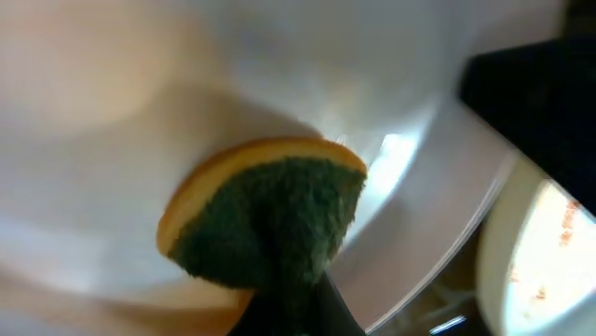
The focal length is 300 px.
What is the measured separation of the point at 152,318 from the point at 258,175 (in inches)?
2.49

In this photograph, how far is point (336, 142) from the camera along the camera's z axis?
0.100m

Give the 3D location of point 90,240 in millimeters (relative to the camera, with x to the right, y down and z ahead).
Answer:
(-59, 20, 85)

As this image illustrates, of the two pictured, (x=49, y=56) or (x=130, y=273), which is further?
(x=130, y=273)

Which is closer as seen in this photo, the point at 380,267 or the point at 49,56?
the point at 49,56

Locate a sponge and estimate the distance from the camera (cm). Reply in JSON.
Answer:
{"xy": [270, 219], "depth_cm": 8.6}

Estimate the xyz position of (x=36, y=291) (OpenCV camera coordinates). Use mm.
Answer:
(-73, 34, 84)

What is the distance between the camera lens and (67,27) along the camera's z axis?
0.065 metres

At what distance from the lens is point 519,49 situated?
91 mm

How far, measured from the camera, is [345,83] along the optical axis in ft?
0.307

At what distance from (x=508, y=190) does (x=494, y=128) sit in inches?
1.41

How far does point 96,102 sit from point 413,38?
92mm

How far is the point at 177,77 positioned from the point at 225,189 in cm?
3.3

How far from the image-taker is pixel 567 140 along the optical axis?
0.267 feet

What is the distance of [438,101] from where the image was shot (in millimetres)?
109

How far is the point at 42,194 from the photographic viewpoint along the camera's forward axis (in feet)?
0.250

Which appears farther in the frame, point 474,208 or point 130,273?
point 474,208

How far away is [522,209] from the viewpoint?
0.120 m
